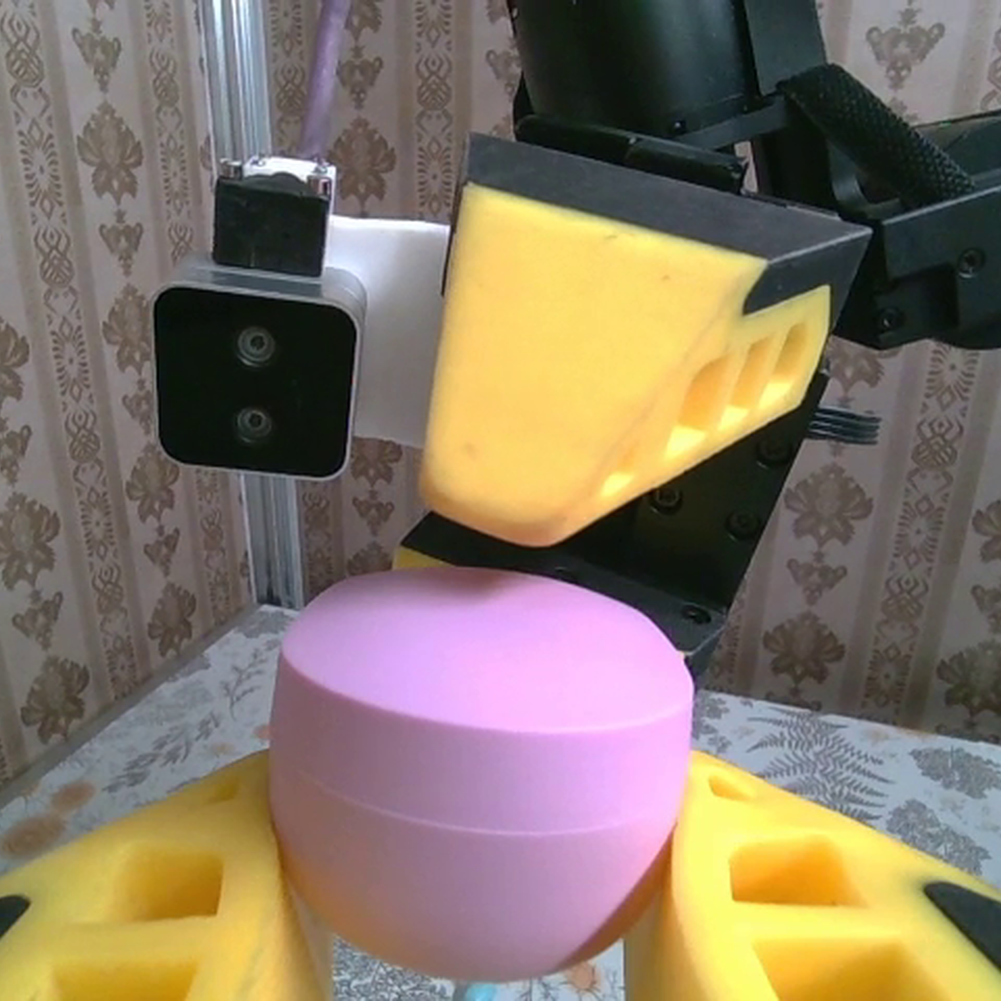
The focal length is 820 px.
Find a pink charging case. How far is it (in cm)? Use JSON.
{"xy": [480, 728], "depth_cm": 5.8}
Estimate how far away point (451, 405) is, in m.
0.082
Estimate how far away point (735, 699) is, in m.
0.680
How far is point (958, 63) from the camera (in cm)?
55.0
